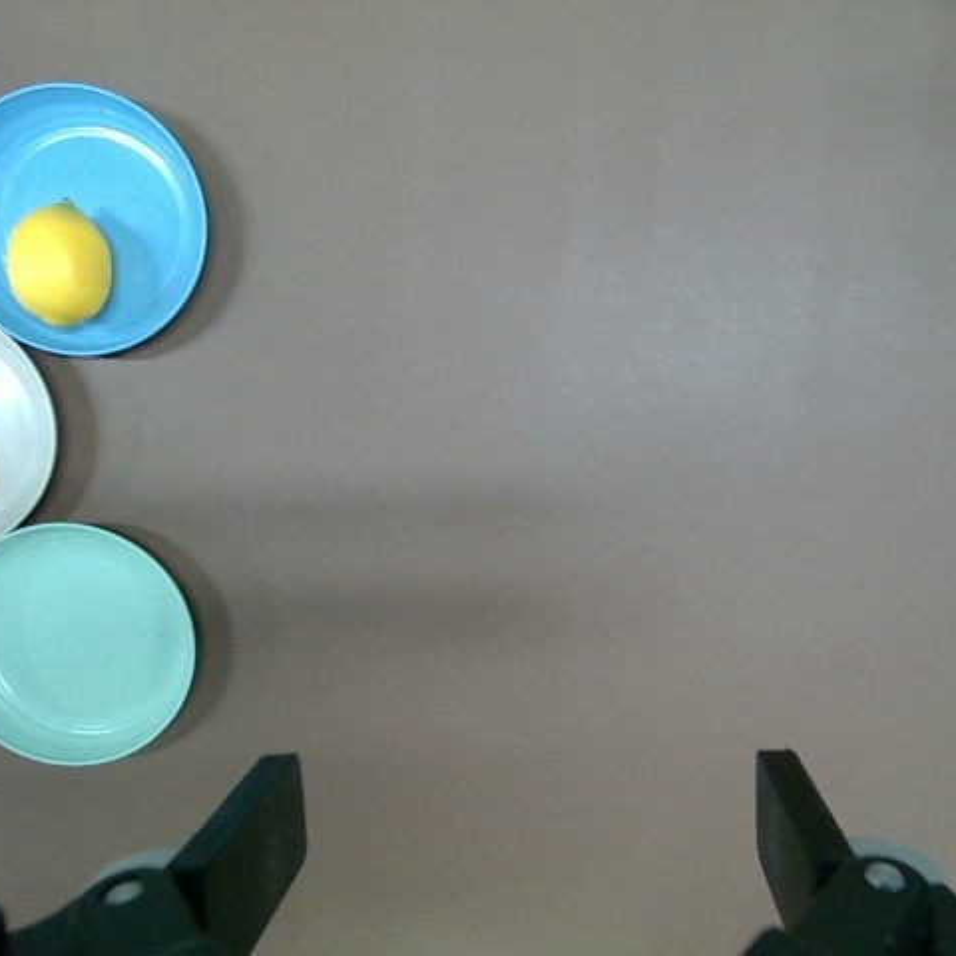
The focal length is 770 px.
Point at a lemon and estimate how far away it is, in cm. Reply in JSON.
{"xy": [56, 249], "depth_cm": 53.6}
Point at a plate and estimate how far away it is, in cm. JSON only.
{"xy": [48, 144], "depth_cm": 58.1}
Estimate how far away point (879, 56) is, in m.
0.59
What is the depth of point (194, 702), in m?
0.64
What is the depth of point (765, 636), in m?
0.64
